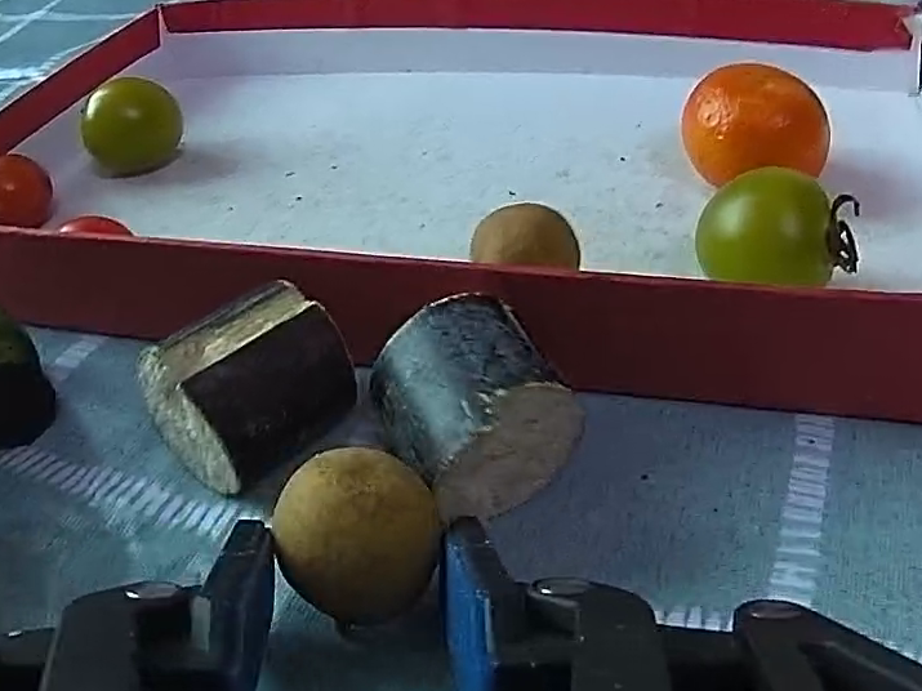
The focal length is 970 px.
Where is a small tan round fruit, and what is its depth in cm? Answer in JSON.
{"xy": [356, 534], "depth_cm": 13.2}
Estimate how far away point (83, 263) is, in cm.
23.3
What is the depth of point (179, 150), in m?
0.34
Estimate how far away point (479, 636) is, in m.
0.10
